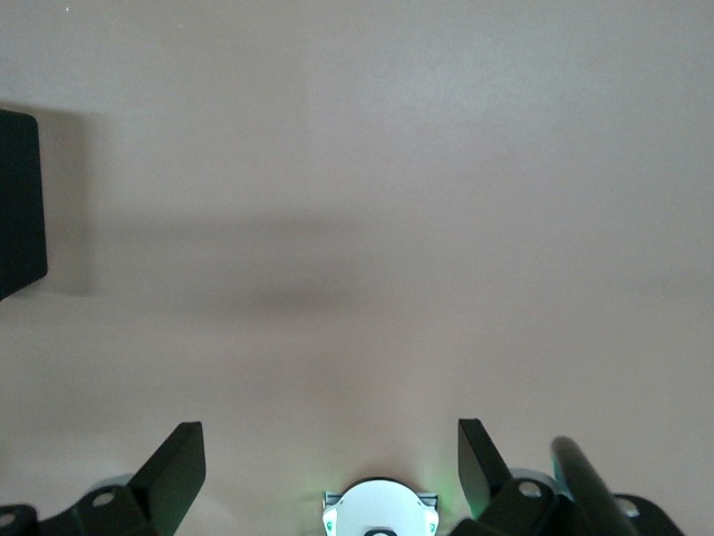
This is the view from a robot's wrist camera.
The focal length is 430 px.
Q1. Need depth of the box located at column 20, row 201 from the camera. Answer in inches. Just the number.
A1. 21.4

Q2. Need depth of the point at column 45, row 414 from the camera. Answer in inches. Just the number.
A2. 27.4

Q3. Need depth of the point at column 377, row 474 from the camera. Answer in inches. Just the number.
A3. 27.6

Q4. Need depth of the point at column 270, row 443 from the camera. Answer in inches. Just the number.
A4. 27.3

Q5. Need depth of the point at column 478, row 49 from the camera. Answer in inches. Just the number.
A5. 20.6

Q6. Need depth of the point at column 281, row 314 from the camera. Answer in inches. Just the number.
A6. 24.8

